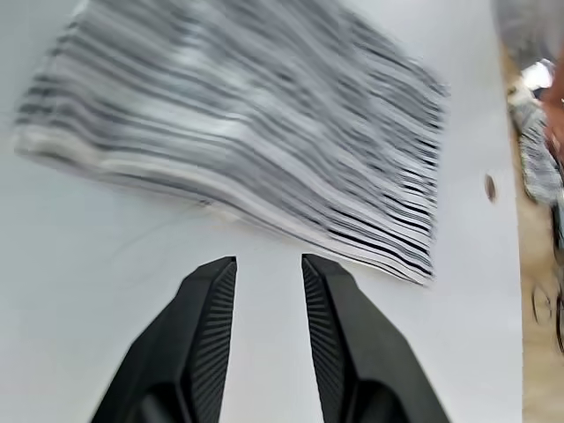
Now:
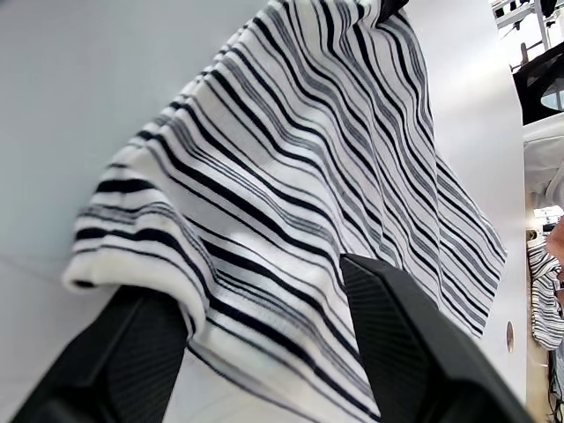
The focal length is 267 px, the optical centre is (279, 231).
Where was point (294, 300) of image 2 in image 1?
[224, 132]
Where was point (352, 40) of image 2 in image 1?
out of view
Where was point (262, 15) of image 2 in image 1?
out of view
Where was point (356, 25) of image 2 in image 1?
out of view
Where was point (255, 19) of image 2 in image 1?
out of view
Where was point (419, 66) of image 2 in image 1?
out of view
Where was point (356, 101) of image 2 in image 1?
out of view
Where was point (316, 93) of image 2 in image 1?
out of view
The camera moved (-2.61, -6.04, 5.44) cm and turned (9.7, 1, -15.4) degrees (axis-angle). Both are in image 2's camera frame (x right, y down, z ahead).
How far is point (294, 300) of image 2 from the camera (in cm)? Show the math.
Match in image 1: (224, 132)
Lens distortion: small
With the camera's turn undone = (224, 132) rotated by (-9.7, -1, 15.4) degrees = (243, 169)
Shift in y = 169 - 300 = -131 px
Pixels from centre = 169 - 231 = -62 px
Depth = (focal length × move down - pixels from centre × move ahead) / shift = (267 × (-6.04) - (-62) × 5.44) / (-131) = (-1612.68 - (-337.28)) / (-131) = -1275.4 / (-131) = 9.7 cm
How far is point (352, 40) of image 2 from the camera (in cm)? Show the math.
Match in image 1: out of view, so can't triangulate
Depth ≈ 13.5 cm
